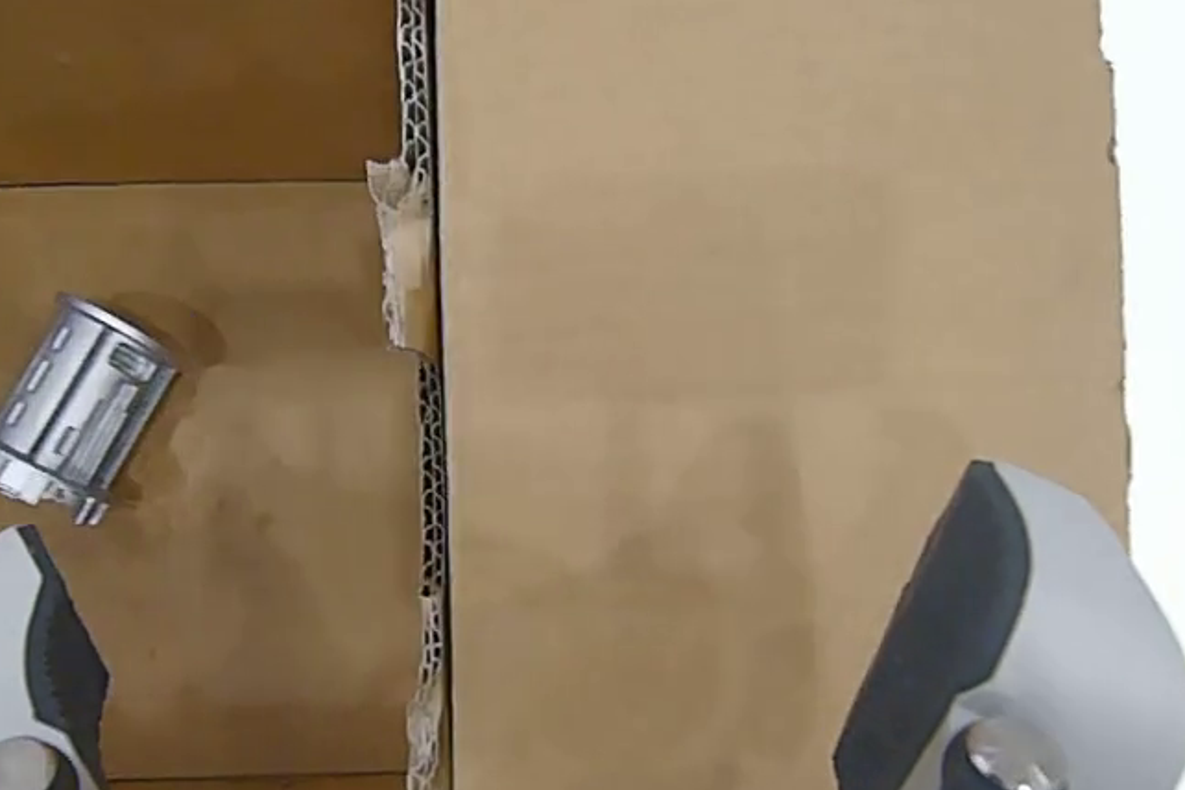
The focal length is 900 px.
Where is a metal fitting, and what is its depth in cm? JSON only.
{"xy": [95, 377], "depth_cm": 28.5}
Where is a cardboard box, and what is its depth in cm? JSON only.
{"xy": [702, 425], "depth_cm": 17.7}
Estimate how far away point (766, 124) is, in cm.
17.6
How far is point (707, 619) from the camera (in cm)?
17.8
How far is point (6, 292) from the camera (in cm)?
31.7
